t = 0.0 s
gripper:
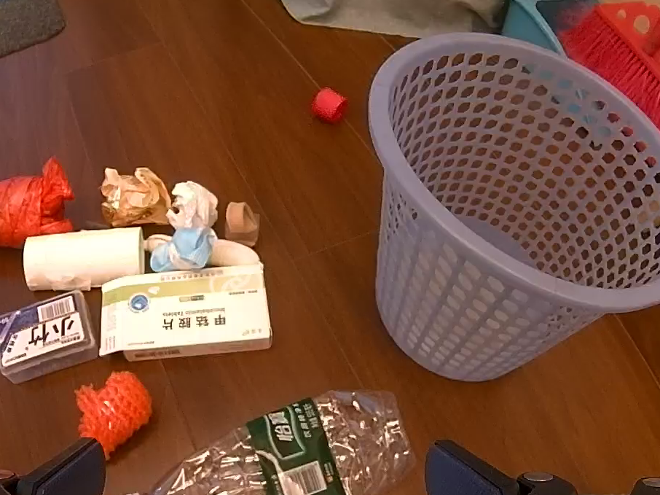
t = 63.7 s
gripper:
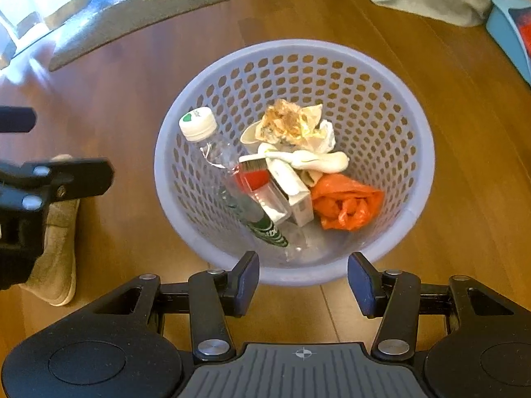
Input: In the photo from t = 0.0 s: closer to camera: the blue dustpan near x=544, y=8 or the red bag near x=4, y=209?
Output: Between the blue dustpan near x=544, y=8 and the red bag near x=4, y=209, the lens is nearest to the red bag.
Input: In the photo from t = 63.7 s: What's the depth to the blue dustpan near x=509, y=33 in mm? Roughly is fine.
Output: The depth at the blue dustpan near x=509, y=33 is 522 millimeters.
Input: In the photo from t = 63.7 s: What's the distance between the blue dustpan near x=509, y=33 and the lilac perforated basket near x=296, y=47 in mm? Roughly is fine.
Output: A string stretched from the blue dustpan near x=509, y=33 to the lilac perforated basket near x=296, y=47 would measure 587 millimeters.
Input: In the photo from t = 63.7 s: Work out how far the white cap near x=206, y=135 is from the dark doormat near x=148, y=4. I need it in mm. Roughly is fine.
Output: The real-world distance between the white cap near x=206, y=135 and the dark doormat near x=148, y=4 is approximately 701 millimeters.
